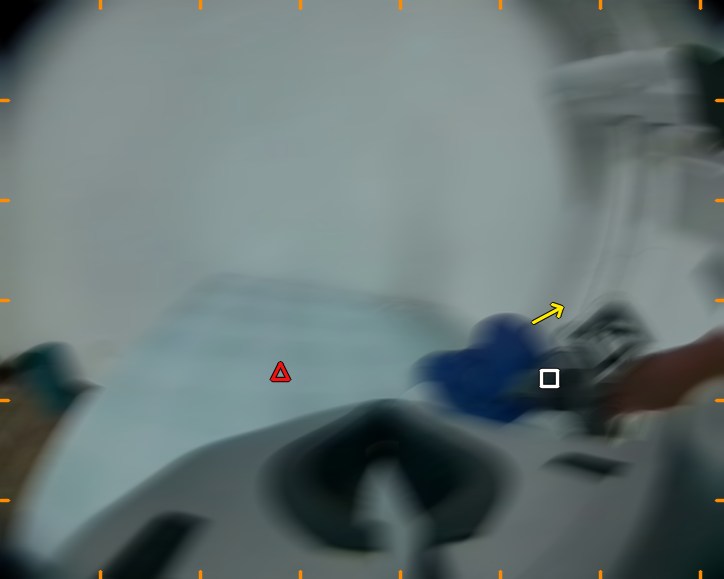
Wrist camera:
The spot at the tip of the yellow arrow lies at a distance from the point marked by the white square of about 1410 millimetres.
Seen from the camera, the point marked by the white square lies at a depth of 146 millimetres.
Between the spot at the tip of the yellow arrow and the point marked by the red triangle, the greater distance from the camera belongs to the spot at the tip of the yellow arrow.
